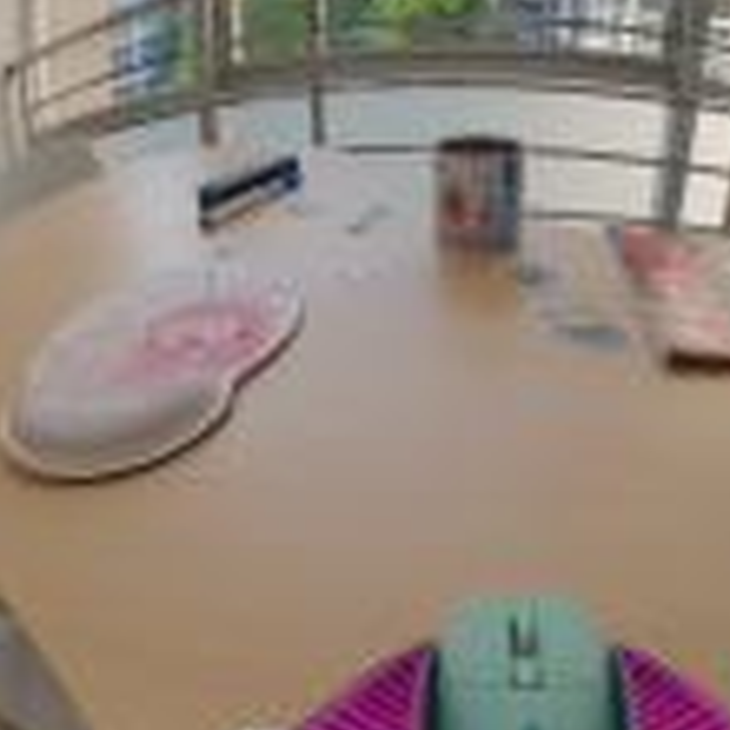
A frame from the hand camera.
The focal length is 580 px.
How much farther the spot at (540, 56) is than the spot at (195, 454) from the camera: 122 centimeters.
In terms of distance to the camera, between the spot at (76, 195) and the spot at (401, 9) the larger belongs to the spot at (401, 9).
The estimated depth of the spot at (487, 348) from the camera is 35 centimeters.
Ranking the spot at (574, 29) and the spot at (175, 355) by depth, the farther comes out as the spot at (574, 29).
